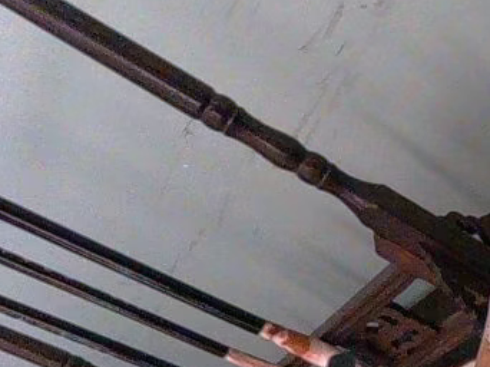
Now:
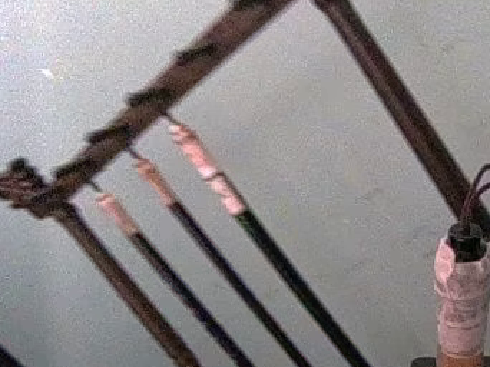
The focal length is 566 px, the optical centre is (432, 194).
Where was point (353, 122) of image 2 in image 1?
hidden
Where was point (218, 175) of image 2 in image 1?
out of view
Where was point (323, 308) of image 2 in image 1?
[125, 259]
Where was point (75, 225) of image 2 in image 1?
out of view
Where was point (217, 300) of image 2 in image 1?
[133, 297]
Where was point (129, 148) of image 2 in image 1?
out of view
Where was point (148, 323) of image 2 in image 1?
[11, 349]
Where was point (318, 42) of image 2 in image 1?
out of view
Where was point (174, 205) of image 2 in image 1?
out of view
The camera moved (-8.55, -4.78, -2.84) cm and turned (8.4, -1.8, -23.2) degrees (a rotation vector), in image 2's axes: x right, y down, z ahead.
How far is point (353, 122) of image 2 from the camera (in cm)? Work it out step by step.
Match in image 1: hidden, so can't triangulate
Depth ≈ 38.1 cm
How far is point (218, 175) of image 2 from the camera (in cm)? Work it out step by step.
Match in image 1: out of view, so can't triangulate
Depth ≈ 26.8 cm
